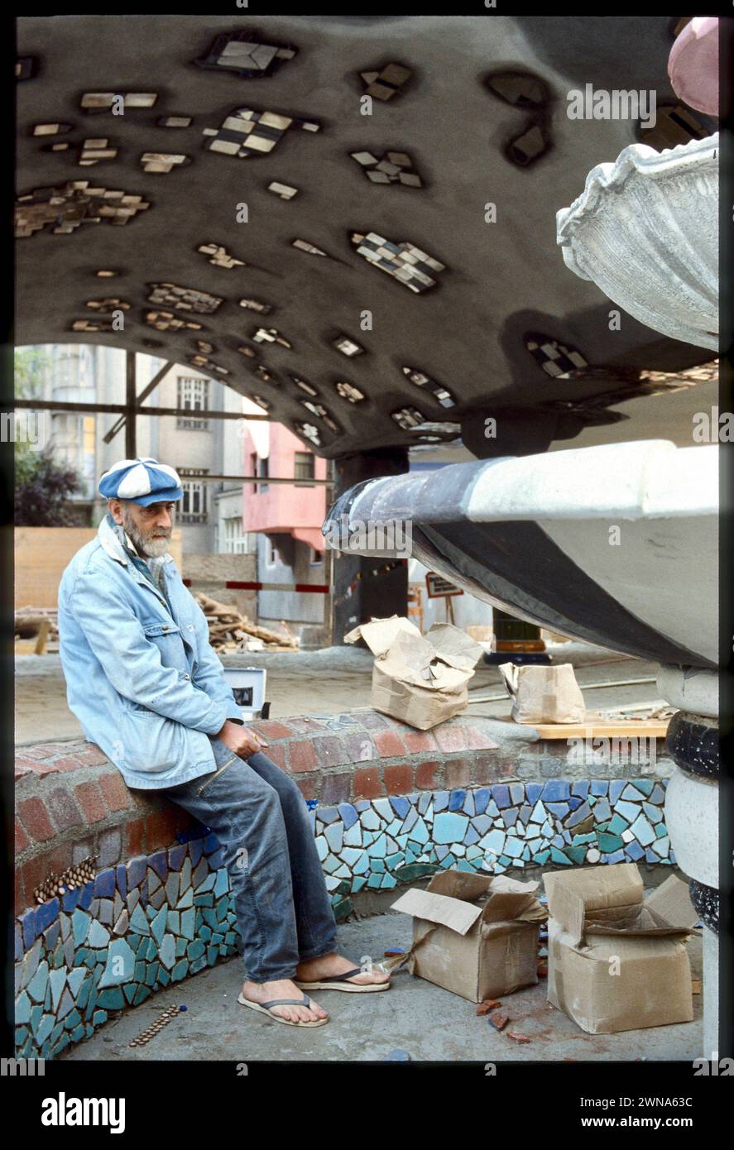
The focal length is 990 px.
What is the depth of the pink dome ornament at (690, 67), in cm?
214.3
